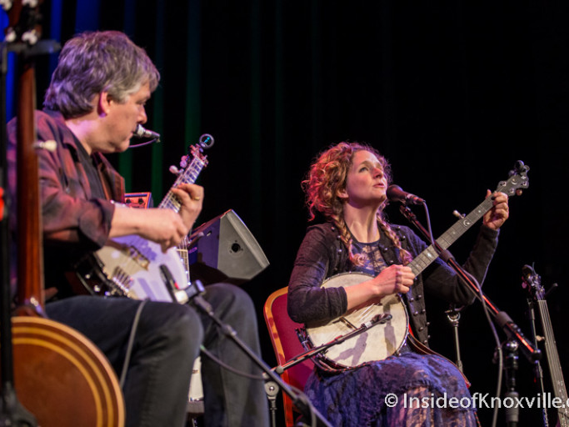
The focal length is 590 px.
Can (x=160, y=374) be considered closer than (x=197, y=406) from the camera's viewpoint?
Yes

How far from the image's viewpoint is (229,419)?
176 centimetres

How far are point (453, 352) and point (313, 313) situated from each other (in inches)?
68.6

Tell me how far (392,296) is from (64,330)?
6.77 ft

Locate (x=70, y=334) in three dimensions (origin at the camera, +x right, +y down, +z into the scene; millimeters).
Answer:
(-505, 286, 1385)

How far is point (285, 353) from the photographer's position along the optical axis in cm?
341

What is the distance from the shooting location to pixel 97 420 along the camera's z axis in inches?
54.4

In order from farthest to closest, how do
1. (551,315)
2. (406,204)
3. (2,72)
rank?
(551,315) → (406,204) → (2,72)

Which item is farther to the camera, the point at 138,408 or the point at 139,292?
the point at 139,292

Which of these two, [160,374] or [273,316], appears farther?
[273,316]

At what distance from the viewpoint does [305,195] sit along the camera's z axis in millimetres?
4425

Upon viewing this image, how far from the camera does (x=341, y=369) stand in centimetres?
292

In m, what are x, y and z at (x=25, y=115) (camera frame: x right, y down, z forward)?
(-0.66, -0.25, 1.49)

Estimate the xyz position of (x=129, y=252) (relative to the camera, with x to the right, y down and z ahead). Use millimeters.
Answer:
(-487, 122, 1846)

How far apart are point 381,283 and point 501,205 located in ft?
2.83

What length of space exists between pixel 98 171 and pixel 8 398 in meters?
1.05

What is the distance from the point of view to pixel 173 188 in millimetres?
2005

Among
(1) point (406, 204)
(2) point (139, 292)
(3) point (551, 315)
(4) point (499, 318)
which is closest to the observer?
(2) point (139, 292)

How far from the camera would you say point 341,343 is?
9.57ft

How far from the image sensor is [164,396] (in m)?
1.56

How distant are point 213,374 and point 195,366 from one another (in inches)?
37.3

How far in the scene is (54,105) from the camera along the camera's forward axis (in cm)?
207

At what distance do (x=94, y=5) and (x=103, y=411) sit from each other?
335 centimetres
